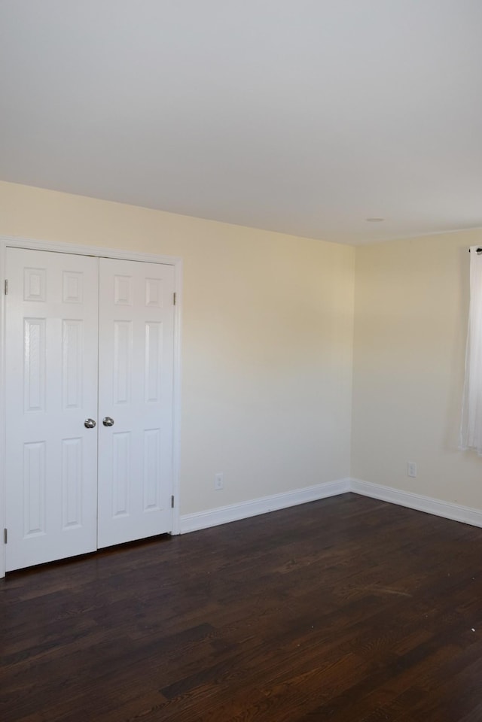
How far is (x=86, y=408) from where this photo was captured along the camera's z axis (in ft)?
12.3

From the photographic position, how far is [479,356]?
4383 mm

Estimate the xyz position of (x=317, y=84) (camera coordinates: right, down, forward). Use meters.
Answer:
(0.27, -0.99, 1.98)

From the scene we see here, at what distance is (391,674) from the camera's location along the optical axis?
2.52m

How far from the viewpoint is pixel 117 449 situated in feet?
12.8

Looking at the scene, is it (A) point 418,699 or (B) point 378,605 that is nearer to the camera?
(A) point 418,699

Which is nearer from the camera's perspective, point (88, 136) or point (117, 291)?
point (88, 136)

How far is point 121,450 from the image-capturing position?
3.93 m

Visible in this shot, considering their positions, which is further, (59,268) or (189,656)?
(59,268)

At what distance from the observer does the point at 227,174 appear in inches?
121

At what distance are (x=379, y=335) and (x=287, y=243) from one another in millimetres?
1262

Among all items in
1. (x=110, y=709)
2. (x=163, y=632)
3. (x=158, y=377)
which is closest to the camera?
(x=110, y=709)

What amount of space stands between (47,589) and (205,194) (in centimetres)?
260

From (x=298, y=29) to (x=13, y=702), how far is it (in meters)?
2.72

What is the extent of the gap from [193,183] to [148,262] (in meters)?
0.87

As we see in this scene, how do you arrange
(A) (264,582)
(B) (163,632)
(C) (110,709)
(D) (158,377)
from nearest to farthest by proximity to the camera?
(C) (110,709), (B) (163,632), (A) (264,582), (D) (158,377)

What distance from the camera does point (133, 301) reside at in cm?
392

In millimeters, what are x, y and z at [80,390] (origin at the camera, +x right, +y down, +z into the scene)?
(-1077, 199, 3701)

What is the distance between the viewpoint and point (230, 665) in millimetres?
2562

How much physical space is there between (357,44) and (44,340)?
2.58m

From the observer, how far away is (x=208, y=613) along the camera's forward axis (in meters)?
3.05

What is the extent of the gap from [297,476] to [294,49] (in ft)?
12.9

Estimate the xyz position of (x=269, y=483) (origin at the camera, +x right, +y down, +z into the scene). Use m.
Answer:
(0.25, 1.08, 4.86)
